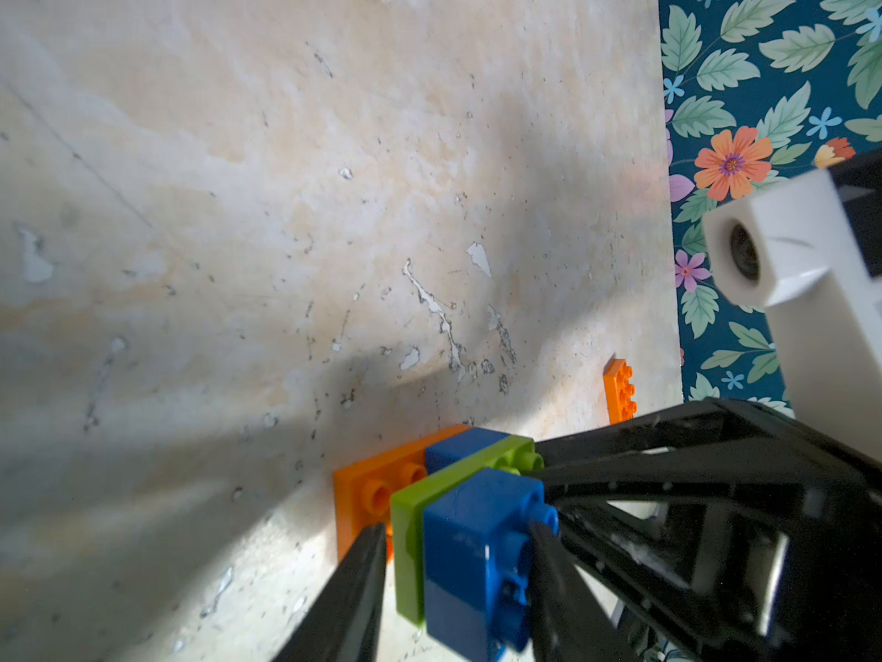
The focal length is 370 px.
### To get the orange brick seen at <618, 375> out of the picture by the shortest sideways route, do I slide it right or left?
right

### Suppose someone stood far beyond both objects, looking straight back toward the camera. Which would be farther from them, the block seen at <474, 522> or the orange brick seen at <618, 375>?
the block

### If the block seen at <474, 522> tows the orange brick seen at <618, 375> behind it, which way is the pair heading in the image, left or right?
left

